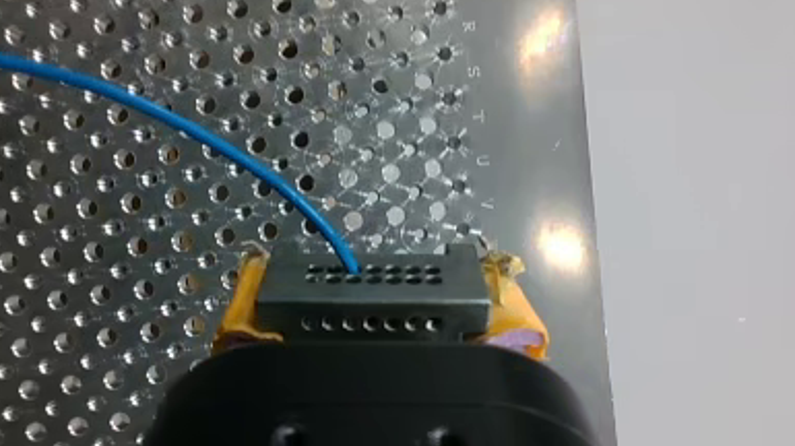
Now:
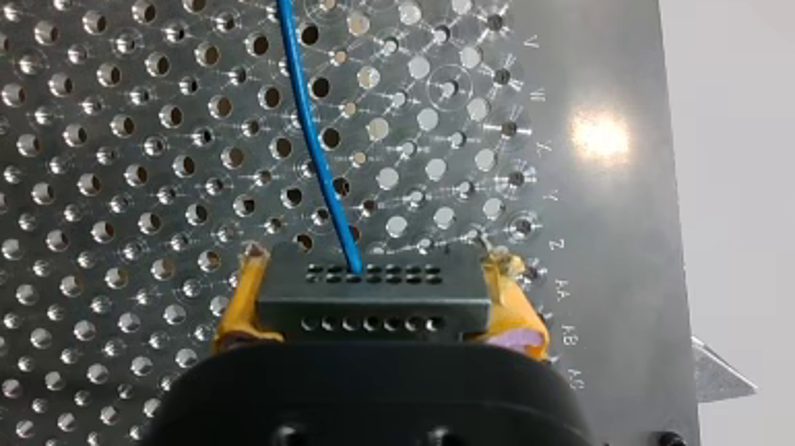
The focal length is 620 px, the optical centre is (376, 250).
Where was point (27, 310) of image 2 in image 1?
[13, 320]
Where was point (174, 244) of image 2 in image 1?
[157, 267]
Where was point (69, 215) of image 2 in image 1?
[64, 235]
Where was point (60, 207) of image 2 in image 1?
[58, 227]
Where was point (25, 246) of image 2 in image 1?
[20, 260]
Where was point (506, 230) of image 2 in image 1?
hidden
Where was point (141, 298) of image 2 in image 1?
[121, 315]
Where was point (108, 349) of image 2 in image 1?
[84, 362]
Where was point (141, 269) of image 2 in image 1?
[124, 288]
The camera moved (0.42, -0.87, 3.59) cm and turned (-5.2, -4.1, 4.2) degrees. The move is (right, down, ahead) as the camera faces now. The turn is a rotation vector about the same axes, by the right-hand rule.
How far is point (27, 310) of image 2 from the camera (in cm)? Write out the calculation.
In image 1: (13, 320)
Lens distortion: small
Without the rotation = (13, 320) rotated by (5.2, 4.1, -4.2) degrees = (76, 285)
Shift in x = 76 - 27 = 49 px
Pixels from centre = 76 - 376 = -300 px
Depth = (focal length * move right - pixels from centre * move ahead) / shift = (620 * 0.42 - (-300) * 3.59) / 49 = (260.4 - (-1077)) / 49 = 1337.4 / 49 = 27.3 cm
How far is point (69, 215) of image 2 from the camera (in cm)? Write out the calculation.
In image 1: (64, 235)
Lens distortion: small
Without the rotation = (64, 235) rotated by (5.2, 4.1, -4.2) degrees = (114, 201)
Shift in x = 114 - 69 = 45 px
Pixels from centre = 114 - 376 = -262 px
Depth = (focal length * move right - pixels from centre * move ahead) / shift = (620 * 0.42 - (-262) * 3.59) / 45 = (260.4 - (-940.58)) / 45 = 1200.98 / 45 = 26.7 cm
